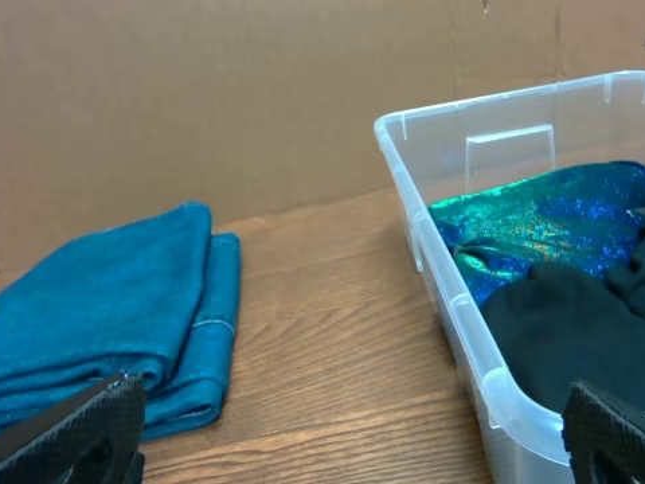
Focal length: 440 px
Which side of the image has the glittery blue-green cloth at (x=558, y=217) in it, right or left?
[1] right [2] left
1
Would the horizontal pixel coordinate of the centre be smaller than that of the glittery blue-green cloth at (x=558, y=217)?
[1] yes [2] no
1
